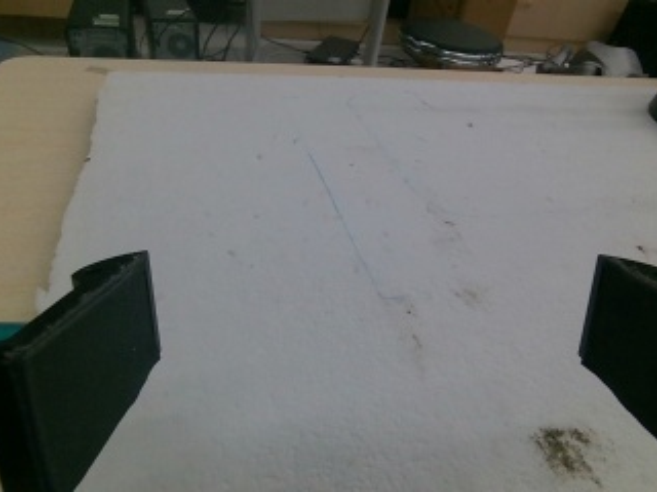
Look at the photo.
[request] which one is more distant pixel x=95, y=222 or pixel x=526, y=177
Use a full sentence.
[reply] Of pixel x=95, y=222 and pixel x=526, y=177, the one with the larger depth is pixel x=526, y=177.
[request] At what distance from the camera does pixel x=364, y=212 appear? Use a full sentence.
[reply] From the viewpoint of this photo, pixel x=364, y=212 is 25.7 cm away.
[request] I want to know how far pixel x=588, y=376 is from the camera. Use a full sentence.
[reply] Pixel x=588, y=376 has a depth from the camera of 18.7 cm.
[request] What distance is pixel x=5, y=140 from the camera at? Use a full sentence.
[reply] The distance from the camera to pixel x=5, y=140 is 30.0 cm.
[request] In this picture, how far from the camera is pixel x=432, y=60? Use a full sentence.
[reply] From where the picture was taken, pixel x=432, y=60 is about 122.4 cm away.
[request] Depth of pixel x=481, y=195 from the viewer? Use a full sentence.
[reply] Measured from the camera, pixel x=481, y=195 is 28.8 cm away.
